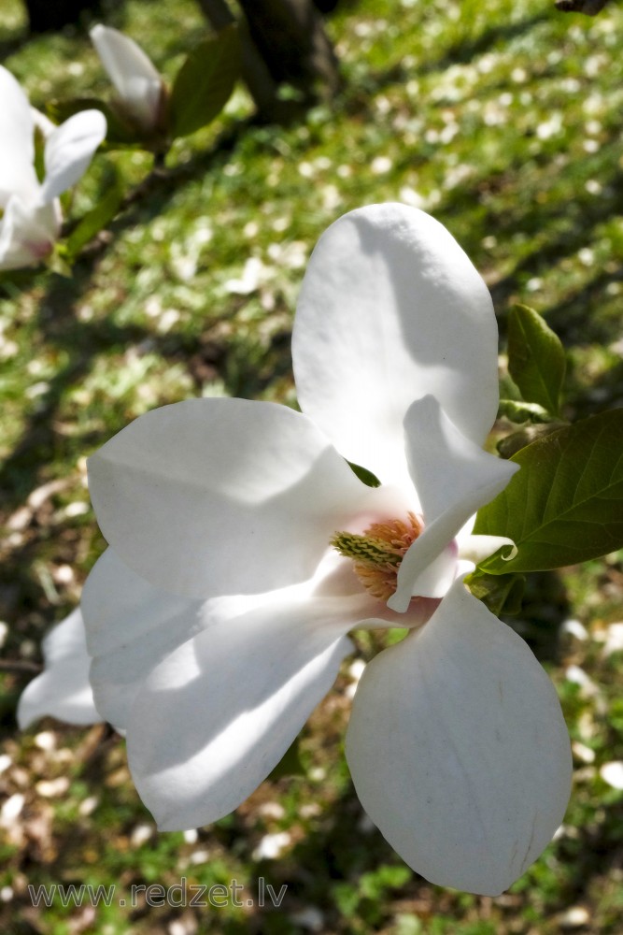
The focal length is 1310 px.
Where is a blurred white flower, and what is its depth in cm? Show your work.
Position in the image: (130, 76)
Edge pixels: (100, 24), (157, 124)
Span in pixels = √((157 − 100)² + (124 − 24)²) = 115 px
Actual span ≈ 3.9 cm
Distance from the camera = focal length × actual span ÷ span in pixels = 1310 × 3.9 ÷ 115 = 44.4 cm
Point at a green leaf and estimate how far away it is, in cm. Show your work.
Position in the image: (205, 82)
Edge pixels: (175, 136), (235, 26)
Span in pixels = √((235 − 175)² + (136 − 26)²) = 125 px
Actual span ≈ 4.2 cm
Distance from the camera = focal length × actual span ÷ span in pixels = 1310 × 4.2 ÷ 125 = 44.0 cm
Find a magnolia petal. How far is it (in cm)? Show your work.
Position in the image: (461, 750)
Edge pixels: (442, 601), (481, 893)
Span in pixels = √((481 − 442)² + (893 − 601)²) = 295 px
Actual span ≈ 6.3 cm
Distance from the camera = focal length × actual span ÷ span in pixels = 1310 × 6.3 ÷ 295 = 28.0 cm
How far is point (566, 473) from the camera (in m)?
0.30
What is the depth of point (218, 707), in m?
0.30
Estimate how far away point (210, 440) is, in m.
0.30
